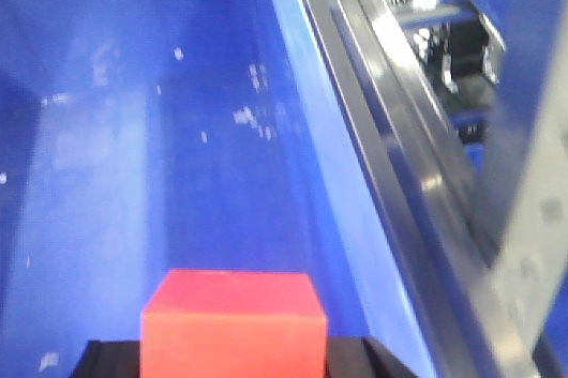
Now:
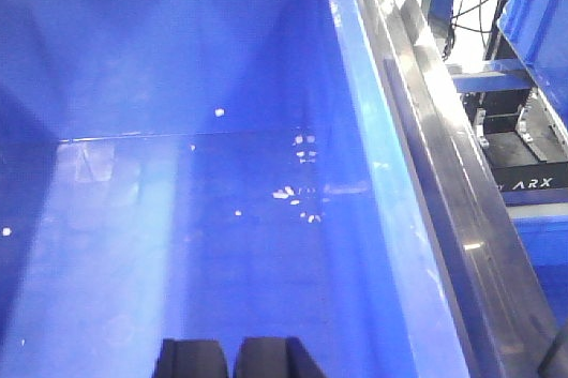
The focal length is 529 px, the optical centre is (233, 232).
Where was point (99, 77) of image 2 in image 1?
[67, 34]
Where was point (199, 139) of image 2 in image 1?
[165, 83]
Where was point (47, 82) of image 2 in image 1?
[22, 45]
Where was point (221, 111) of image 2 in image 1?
[180, 54]
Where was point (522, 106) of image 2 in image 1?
[485, 47]
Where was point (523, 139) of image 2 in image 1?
[490, 81]
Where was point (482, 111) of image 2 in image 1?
[448, 57]
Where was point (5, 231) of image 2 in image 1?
[2, 178]
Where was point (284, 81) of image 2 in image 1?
[232, 19]
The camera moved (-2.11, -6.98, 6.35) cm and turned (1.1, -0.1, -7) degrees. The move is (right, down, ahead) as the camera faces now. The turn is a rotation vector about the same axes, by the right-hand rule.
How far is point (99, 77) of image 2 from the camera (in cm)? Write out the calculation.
Same point in image 1: (67, 34)
Lens distortion: small
With the camera's turn undone = (67, 34) rotated by (-1.1, 0.1, 7) degrees = (94, 27)
Shift in y = 27 - 77 = -50 px
Pixels from centre = 27 - 232 = -205 px
Depth = (focal length * move down - pixels from centre * move ahead) / shift = (529 * (-6.98) - (-205) * 6.35) / (-50) = (-3692.42 - (-1301.75)) / (-50) = -2390.67 / (-50) = 47.8 cm
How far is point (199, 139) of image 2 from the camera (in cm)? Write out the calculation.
Same point in image 1: (165, 83)
Lens distortion: small
With the camera's turn undone = (165, 83) rotated by (-1.1, 0.1, 7) degrees = (184, 87)
Shift in y = 87 - 139 = -52 px
Pixels from centre = 87 - 232 = -145 px
Depth = (focal length * move down - pixels from centre * move ahead) / shift = (529 * (-6.98) - (-145) * 6.35) / (-52) = (-3692.42 - (-920.75)) / (-52) = -2771.67 / (-52) = 53.3 cm
